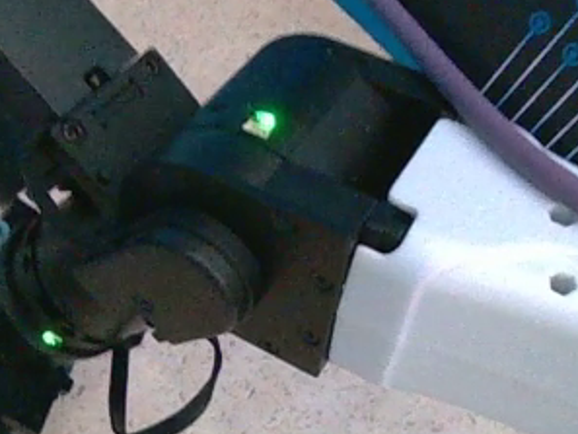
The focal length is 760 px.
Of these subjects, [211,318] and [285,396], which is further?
[285,396]

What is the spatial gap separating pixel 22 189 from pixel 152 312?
2.68 inches

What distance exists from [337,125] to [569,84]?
1.598ft

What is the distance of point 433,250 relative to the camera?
167mm

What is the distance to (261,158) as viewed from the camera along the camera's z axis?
0.586ft

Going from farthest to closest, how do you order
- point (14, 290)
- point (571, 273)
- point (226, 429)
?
point (226, 429) → point (14, 290) → point (571, 273)

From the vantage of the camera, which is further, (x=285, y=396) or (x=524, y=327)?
(x=285, y=396)

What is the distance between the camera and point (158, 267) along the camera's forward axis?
18.4 cm

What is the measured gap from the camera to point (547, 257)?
6.58 inches

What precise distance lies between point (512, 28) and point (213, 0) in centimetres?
24.7

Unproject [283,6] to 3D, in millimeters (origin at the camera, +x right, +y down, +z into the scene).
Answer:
(-6, -181, 663)

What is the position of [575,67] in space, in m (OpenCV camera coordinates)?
(0.224, -0.117, 0.614)

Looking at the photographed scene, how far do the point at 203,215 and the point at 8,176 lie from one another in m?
0.084

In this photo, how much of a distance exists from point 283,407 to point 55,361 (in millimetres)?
187

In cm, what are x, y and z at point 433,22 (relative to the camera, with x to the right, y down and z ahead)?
(12.7, -17.2, 68.7)

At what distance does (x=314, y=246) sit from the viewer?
173 mm

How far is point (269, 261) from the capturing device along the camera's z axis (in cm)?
18.3

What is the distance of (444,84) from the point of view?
7.79 inches

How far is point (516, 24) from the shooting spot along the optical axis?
0.632 meters

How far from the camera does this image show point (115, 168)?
0.217m

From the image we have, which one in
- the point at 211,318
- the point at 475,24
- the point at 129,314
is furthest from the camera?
the point at 475,24

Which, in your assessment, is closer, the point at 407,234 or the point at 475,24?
the point at 407,234

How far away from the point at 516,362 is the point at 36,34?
0.514 ft
